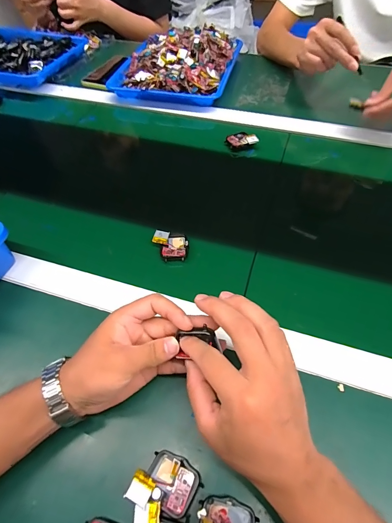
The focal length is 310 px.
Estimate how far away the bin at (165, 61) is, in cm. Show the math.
Opposite edges: (110, 78), (224, 90)
True span ≈ 26.2 cm
Span in pixels = sqrt((224 - 110)^2 + (90 - 78)^2) = 115 px
Distance from the camera = focal length * true span / span in pixels = 310 * 26.2 / 115 = 70.6 cm
